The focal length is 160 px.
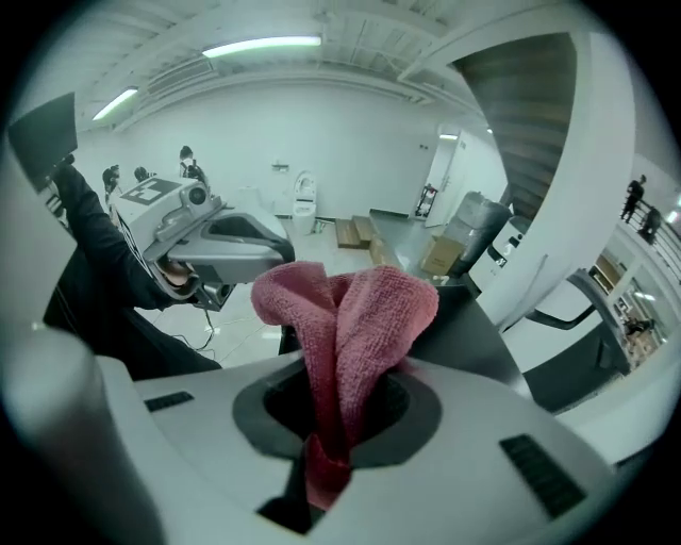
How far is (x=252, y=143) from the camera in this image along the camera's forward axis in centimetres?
229.3

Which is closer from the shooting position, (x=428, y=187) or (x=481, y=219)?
(x=481, y=219)

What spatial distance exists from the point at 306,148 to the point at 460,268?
320.3 cm

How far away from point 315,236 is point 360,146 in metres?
1.908

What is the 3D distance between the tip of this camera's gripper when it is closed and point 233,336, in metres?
1.740

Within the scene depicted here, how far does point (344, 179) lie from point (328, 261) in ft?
5.705

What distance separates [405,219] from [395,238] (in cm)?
119.2

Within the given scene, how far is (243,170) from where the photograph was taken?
8.447 feet

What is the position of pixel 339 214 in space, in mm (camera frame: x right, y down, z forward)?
(63, -1197, 3403)

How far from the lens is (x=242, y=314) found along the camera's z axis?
157.1cm

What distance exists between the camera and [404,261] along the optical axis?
2.219 metres

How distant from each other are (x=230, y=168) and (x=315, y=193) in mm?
1795

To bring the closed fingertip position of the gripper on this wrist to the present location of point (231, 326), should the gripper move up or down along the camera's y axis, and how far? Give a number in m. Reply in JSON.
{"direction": "down", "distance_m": 0.539}

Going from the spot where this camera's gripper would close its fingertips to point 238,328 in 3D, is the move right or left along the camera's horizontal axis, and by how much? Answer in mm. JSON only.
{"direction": "left", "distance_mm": 1000}

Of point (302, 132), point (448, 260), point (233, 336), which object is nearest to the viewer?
point (233, 336)

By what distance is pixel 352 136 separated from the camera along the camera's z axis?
2420mm

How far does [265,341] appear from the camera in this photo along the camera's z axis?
1.409 meters

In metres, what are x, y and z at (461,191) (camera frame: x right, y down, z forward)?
(2.848, -1.796, 2.933)

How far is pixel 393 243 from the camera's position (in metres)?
2.585

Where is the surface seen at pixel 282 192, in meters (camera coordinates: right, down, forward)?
(-1.094, -1.549, 2.958)

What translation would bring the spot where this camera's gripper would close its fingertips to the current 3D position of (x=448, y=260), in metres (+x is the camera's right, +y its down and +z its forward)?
(1.468, -0.172, 1.755)

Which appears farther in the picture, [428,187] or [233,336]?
[428,187]

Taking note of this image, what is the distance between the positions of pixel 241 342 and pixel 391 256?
84.99 inches

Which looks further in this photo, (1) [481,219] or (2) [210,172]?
(2) [210,172]

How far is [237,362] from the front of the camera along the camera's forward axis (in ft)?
3.954

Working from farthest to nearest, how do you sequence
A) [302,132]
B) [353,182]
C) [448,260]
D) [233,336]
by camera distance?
1. [353,182]
2. [302,132]
3. [448,260]
4. [233,336]

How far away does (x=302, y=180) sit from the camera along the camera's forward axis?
2747 mm
